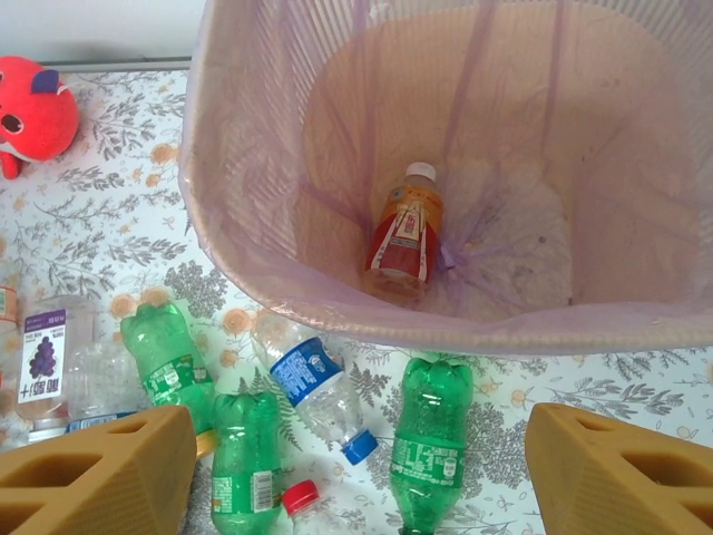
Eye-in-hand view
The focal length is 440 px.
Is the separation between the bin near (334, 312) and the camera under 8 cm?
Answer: No.
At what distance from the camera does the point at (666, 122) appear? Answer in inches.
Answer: 10.1 in.
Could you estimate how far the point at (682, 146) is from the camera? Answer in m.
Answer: 0.243 m.
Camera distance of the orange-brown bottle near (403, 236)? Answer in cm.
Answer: 39.3 cm.
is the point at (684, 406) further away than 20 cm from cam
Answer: Yes.
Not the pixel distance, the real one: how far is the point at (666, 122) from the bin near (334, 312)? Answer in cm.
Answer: 24.3 cm.
